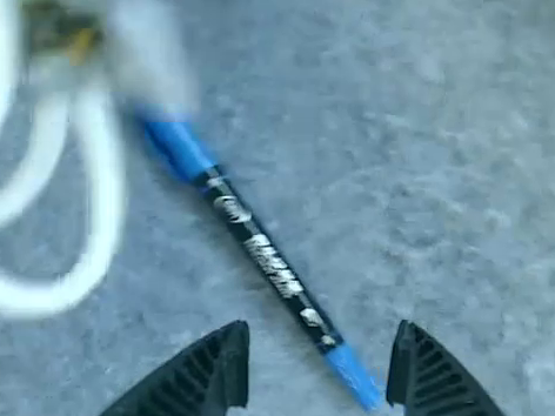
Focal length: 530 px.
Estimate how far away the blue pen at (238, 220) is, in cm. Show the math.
True span ~ 12.6 cm
Edge pixels: (159, 121), (380, 397)
Span in pixels = sqrt((380 - 159)**2 + (397 - 121)**2) = 354 px
Depth = focal length * true span / span in pixels = 530 * 12.6 / 354 = 18.9 cm
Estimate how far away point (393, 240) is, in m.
0.194
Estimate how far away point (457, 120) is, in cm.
19.9
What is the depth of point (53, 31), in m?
0.190
